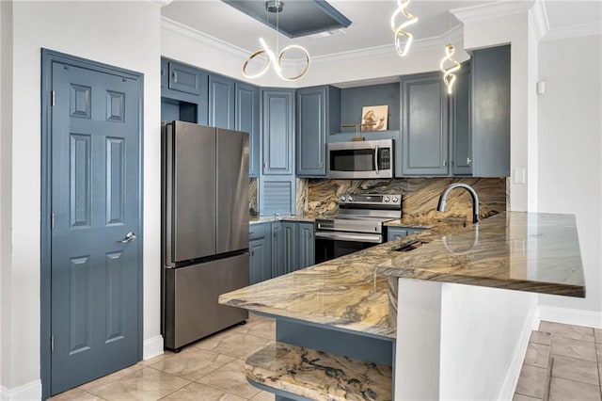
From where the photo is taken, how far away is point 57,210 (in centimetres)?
267

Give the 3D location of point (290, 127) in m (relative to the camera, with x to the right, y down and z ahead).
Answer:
(-0.12, -0.83, 5.09)

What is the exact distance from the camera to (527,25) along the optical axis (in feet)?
11.4

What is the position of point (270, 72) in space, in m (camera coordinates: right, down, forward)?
(-0.34, -1.43, 5.00)

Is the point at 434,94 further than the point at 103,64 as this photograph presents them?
Yes

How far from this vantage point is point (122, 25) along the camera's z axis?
3.06 metres

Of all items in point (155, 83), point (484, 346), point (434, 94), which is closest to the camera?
point (484, 346)

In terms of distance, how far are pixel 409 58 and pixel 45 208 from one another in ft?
11.6

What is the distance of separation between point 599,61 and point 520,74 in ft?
3.18

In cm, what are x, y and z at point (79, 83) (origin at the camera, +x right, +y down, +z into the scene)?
(-138, -73, 279)

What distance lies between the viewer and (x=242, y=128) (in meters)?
4.75

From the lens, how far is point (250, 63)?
490 centimetres

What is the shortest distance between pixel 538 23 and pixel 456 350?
3.43m

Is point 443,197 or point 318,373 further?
point 443,197

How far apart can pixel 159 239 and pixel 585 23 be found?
394 cm

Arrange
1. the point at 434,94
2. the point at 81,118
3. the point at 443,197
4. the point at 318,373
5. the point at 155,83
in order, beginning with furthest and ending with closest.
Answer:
the point at 434,94 > the point at 155,83 > the point at 81,118 > the point at 443,197 > the point at 318,373

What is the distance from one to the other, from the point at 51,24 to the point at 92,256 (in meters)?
1.43

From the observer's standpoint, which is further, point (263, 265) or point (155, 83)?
point (263, 265)

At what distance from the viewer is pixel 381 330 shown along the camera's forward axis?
1.21m

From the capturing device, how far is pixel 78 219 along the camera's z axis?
2.79 m

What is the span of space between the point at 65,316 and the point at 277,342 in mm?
1680

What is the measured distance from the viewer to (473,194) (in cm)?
257

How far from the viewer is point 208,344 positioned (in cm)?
356
